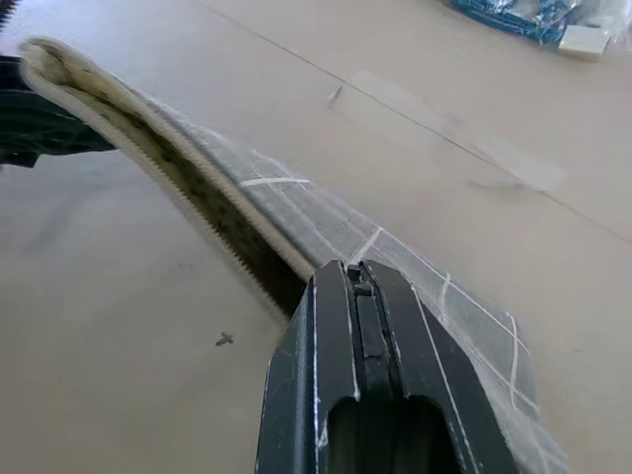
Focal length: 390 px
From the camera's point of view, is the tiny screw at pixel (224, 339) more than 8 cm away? Yes
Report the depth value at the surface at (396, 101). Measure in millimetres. Approximately 316 mm.
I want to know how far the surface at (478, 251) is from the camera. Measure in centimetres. Estimated at 23 cm.
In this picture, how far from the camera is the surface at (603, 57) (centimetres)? 35 cm, roughly.
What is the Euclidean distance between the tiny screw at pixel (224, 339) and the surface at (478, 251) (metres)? The distance is about 0.15 m.
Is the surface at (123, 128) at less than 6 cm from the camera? No
